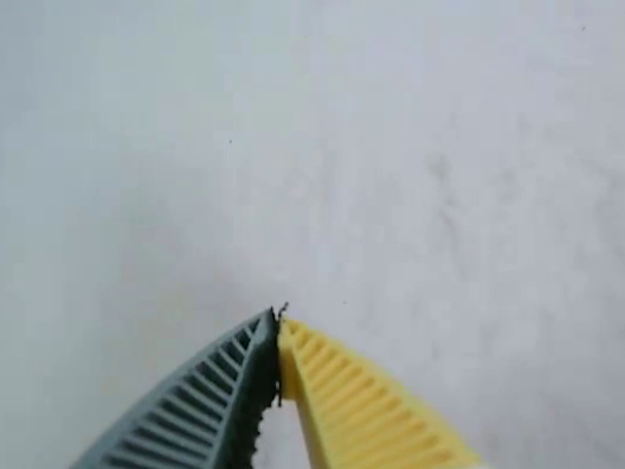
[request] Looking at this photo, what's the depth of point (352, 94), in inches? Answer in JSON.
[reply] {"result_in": 8.9}
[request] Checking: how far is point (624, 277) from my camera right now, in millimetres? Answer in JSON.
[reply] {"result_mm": 168}
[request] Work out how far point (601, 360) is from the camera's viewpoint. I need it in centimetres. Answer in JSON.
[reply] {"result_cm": 16.0}
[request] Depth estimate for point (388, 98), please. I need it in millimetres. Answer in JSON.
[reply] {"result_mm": 219}
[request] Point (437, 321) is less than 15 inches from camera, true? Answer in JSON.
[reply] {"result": true}
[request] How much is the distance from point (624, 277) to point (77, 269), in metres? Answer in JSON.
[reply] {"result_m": 0.207}
